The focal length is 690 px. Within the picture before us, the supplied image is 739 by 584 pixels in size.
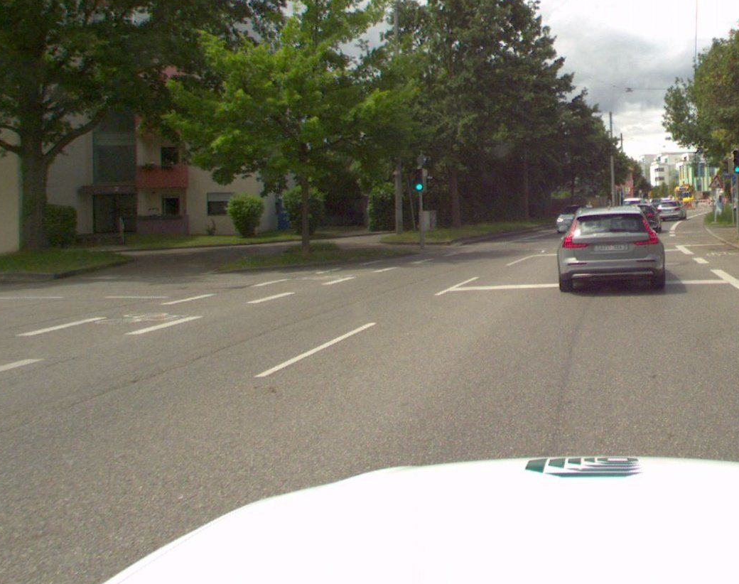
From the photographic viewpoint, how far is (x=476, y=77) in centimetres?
3115

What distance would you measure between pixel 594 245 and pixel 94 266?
18935 mm

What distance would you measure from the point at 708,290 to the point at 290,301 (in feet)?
24.6

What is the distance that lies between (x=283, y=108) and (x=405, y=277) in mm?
7417

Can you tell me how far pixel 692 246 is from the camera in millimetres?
19913

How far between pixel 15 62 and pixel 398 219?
2183cm

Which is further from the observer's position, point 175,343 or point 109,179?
point 109,179

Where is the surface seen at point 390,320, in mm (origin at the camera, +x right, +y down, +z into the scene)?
(372, 393, 10096)

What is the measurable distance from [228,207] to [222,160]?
1591 centimetres

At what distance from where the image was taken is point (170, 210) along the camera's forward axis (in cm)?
4349

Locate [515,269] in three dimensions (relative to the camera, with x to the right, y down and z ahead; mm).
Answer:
(3562, -476, 16622)

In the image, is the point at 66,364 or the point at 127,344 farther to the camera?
the point at 127,344

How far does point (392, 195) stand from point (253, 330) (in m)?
32.6

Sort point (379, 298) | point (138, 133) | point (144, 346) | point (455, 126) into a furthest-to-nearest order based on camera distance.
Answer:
1. point (138, 133)
2. point (455, 126)
3. point (379, 298)
4. point (144, 346)

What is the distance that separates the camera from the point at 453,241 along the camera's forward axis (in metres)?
30.8

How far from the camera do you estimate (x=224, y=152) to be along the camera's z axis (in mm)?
21338

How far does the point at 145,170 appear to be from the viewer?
4124cm

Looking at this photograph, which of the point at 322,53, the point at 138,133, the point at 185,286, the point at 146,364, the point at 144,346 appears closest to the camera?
the point at 146,364

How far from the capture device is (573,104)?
43.5 metres

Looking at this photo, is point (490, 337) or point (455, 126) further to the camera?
point (455, 126)

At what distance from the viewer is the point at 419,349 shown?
25.4 feet

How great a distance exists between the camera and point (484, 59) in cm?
3013

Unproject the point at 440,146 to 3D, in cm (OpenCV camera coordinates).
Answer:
(351, -691, 3354)
